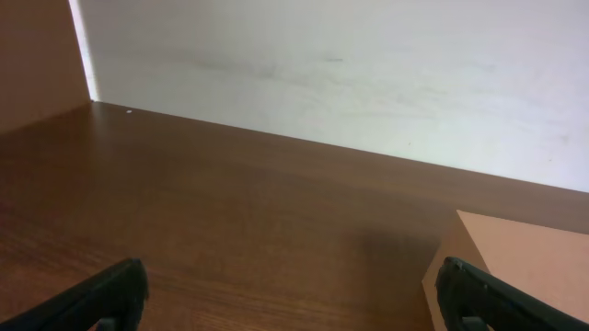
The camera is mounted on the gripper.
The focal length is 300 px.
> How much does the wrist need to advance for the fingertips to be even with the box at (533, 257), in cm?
11.4cm
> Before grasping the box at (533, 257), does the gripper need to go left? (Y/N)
N
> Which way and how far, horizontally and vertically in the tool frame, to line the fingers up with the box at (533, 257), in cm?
right: 19.5cm / down: 10.2cm
